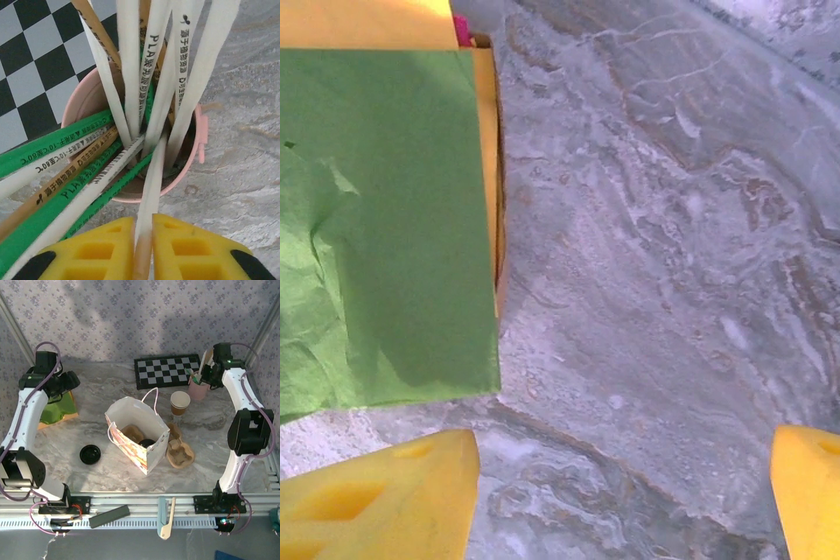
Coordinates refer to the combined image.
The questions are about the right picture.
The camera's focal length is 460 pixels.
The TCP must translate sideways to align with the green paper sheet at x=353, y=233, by 0.134m to the left.
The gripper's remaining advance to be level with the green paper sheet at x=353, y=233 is 0.145m.
